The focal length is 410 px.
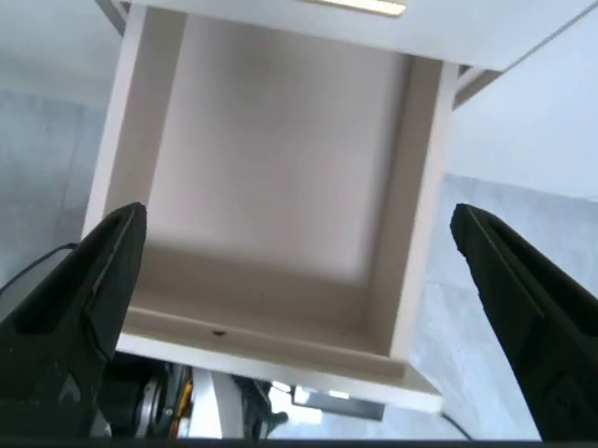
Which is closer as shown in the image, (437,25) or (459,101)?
(437,25)

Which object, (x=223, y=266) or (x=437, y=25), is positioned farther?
(x=223, y=266)

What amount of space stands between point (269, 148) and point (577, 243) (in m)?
0.748

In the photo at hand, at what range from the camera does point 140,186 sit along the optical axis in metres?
0.472

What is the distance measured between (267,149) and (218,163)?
0.066 m

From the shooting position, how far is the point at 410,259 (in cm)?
41.2

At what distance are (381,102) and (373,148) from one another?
0.061 m

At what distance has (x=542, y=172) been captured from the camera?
0.688 m

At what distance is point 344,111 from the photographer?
532mm

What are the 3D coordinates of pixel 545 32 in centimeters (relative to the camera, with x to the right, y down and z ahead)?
(17.6, -13.8, 30.0)

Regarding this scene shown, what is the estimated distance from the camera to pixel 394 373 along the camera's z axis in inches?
15.30

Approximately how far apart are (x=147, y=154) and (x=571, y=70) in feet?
1.423

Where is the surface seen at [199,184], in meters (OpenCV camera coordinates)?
(-0.130, -0.051, 0.525)

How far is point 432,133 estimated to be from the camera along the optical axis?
415mm

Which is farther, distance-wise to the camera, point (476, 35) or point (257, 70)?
point (257, 70)

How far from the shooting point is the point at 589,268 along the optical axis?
0.906 meters

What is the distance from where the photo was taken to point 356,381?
1.189 ft

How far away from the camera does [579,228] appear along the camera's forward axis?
901 mm

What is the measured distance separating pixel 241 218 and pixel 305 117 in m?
0.157

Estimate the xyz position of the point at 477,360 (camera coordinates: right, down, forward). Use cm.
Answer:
(38.8, 29.8, 90.5)

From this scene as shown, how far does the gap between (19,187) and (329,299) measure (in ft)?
2.469
